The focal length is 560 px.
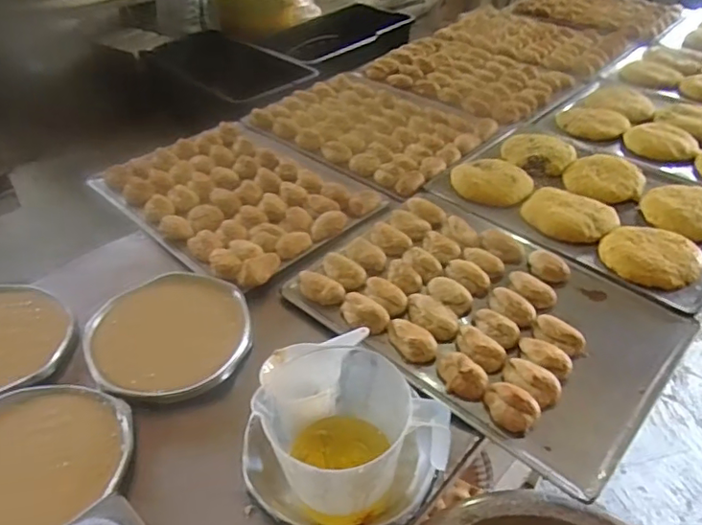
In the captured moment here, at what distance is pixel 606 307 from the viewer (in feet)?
2.461

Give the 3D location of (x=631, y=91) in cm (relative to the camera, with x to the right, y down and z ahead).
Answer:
(63.8, -38.9, 127.2)

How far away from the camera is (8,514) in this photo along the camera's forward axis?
537mm

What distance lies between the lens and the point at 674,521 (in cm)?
140.4

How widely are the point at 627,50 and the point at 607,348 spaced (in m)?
1.103

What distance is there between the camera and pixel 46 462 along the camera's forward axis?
572 mm

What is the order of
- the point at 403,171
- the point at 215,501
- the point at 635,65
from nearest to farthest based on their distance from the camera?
the point at 215,501 → the point at 403,171 → the point at 635,65

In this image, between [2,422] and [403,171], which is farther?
[403,171]

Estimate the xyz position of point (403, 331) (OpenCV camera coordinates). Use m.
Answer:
(0.065, 0.086, 0.692)

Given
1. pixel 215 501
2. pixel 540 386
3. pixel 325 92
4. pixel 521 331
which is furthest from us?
pixel 325 92

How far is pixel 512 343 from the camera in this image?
2.278 ft

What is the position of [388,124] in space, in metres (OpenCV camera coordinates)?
(0.078, -0.285, 1.148)

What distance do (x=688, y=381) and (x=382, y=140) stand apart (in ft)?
4.387

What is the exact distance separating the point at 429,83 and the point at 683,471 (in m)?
1.230

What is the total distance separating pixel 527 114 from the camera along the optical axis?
3.944 feet

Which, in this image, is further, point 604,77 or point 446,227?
point 604,77

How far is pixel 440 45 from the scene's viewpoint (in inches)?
59.41

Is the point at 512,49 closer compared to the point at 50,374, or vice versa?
the point at 50,374

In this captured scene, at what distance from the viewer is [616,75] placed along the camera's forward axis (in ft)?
4.490

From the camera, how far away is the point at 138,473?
57.5 cm

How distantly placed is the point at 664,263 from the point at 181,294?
0.664 metres

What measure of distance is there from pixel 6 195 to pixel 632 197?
2.365 m

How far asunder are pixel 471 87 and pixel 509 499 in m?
0.988
